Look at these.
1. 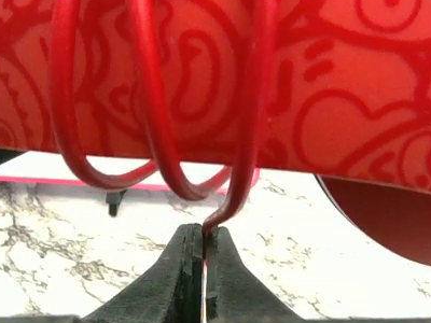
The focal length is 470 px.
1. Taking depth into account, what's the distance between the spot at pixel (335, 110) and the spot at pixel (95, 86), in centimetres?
Roughly 4 centimeters.
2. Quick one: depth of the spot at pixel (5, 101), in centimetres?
Roughly 10 centimeters.
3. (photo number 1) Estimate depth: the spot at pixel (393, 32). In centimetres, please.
Roughly 7 centimeters.
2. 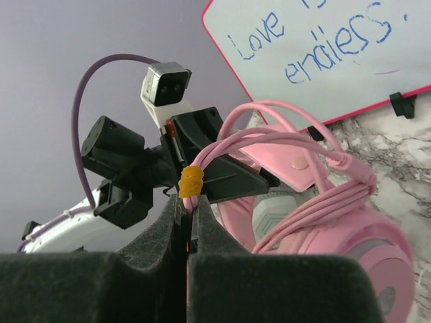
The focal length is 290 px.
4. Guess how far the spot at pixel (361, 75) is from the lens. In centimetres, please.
Roughly 42 centimeters.
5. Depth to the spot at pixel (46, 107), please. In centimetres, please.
Roughly 69 centimeters.
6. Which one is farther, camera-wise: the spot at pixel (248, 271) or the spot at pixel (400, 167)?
The spot at pixel (400, 167).
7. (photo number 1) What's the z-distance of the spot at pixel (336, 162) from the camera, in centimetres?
Roughly 8 centimeters.
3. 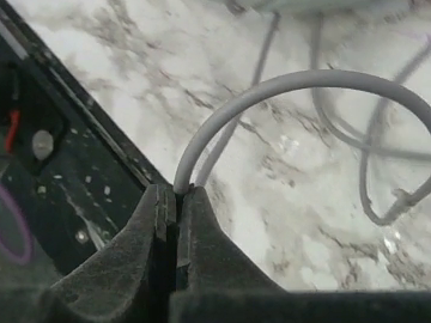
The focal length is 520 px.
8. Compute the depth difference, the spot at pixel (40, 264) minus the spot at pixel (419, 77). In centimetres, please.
Roughly 19 centimeters.
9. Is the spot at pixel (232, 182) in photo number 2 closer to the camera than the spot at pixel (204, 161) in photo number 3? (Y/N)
Y.
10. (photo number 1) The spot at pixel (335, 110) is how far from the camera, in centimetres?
Roughly 8 centimeters.
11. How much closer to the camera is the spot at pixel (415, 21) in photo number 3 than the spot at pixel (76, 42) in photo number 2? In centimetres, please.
34 centimeters.
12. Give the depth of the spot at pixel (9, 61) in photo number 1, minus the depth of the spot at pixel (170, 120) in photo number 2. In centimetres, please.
-22 centimeters.
